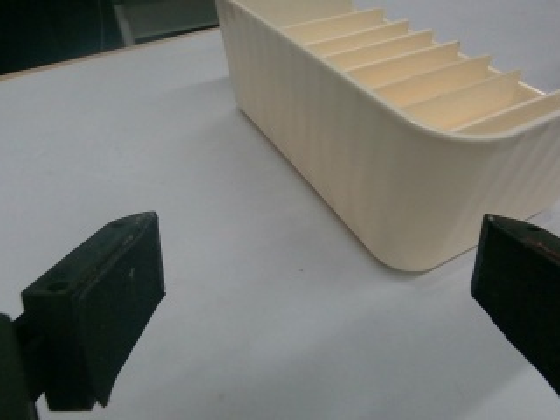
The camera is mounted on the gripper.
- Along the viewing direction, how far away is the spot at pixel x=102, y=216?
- 0.321 meters
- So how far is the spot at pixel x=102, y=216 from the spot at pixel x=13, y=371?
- 0.293 meters
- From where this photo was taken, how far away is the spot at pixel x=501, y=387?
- 0.229 meters
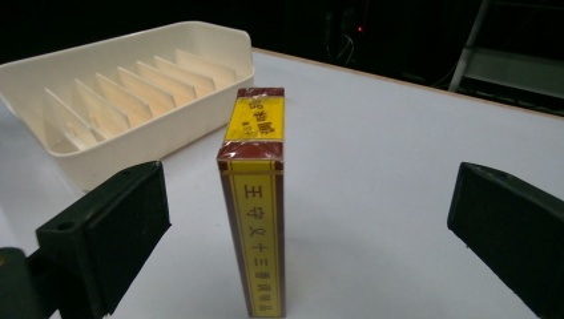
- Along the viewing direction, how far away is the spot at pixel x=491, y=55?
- 1.331 meters
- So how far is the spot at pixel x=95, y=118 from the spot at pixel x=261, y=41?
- 1.256 meters
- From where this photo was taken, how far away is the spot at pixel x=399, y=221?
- 0.234 meters
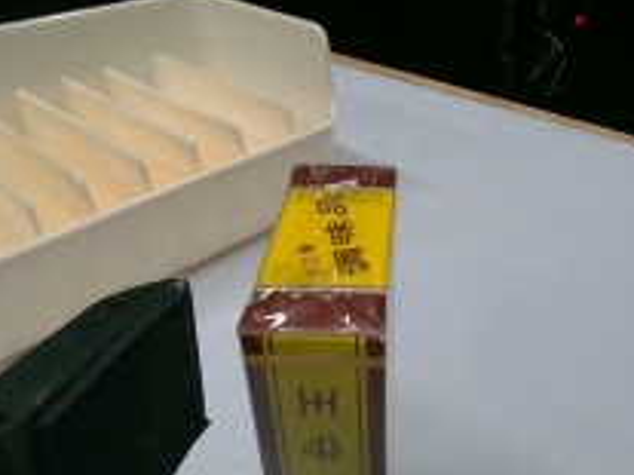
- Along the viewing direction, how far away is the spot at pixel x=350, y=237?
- 0.125 meters
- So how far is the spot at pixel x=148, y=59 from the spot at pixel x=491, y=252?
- 0.234 meters
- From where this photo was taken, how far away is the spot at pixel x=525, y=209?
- 0.370 meters
